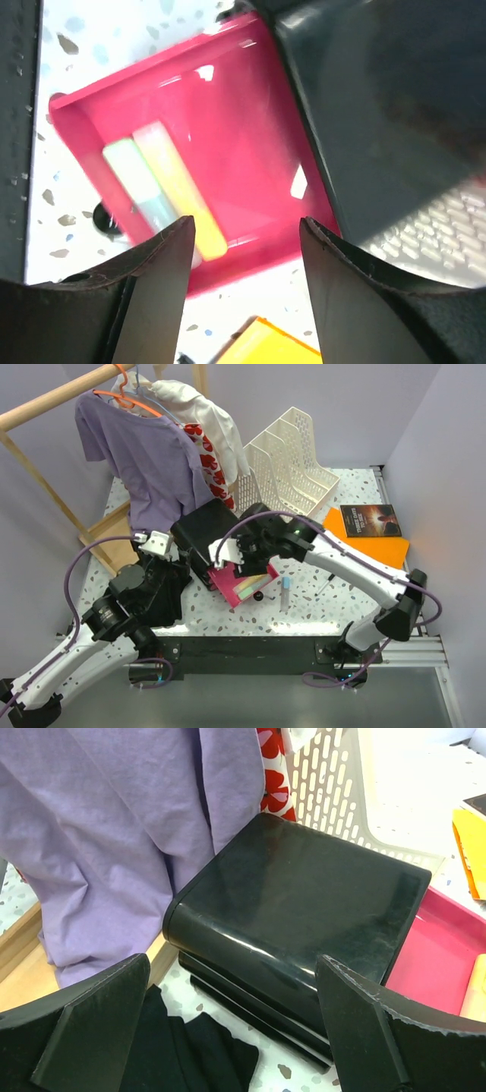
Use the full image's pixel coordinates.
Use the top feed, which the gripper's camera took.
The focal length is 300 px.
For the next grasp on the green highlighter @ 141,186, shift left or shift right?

The answer is left.

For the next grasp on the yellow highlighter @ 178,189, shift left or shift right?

The answer is left.

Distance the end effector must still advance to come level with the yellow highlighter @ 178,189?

Around 2.3 inches to go.

